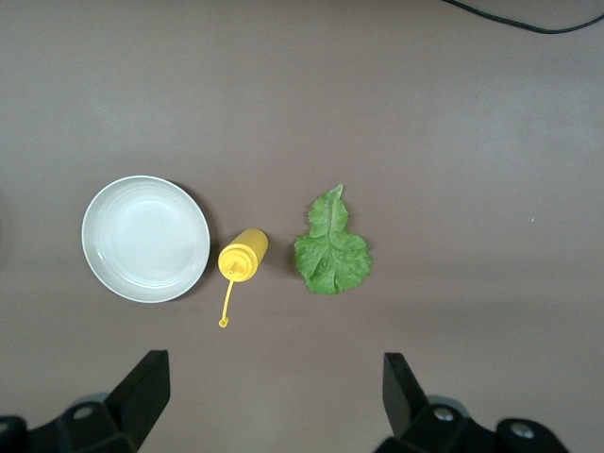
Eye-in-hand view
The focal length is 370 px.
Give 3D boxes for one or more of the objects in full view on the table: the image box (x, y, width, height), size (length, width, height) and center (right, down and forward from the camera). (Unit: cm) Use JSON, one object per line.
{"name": "yellow squeeze bottle", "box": [218, 228, 50, 99], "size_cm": [9.8, 4.6, 15.4], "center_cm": [-8.4, 5.3, 50.6]}
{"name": "green leaf", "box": [294, 184, 78, 110], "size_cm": [15.2, 10.8, 2.2], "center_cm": [4.1, 2.9, 56.6]}
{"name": "white plate", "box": [82, 176, 128, 127], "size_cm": [19.3, 19.2, 2.0], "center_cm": [-24.1, 2.1, 57.3]}

